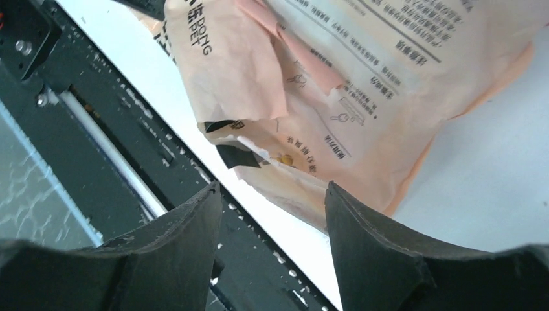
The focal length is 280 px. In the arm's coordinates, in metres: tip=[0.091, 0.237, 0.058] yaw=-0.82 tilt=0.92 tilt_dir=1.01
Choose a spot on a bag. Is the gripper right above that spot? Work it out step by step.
Bag: pixel (328, 82)
Where the gripper would land: (282, 183)
Offset right in the picture ~ 0.023 m
Offset up in the picture ~ 0.063 m
Picture right, in the arm's axes = (cos(yaw), sin(yaw)) = (cos(-0.82), sin(-0.82)) = (0.682, -0.731)
Picture up, in the arm's axes = (-sin(yaw), cos(yaw)) = (0.731, 0.682)
Move = offset right * picture right + offset up * picture up = 0.023 * (0.682, -0.731) + 0.063 * (0.731, 0.682) = (0.062, 0.026) m
New position = tip + move = (0.091, 0.237) + (0.062, 0.026) = (0.153, 0.263) m
Distance to move = sqrt(0.062**2 + 0.026**2) = 0.067 m
Lined up (within 0.02 m)? 0.067 >= 0.02, so no
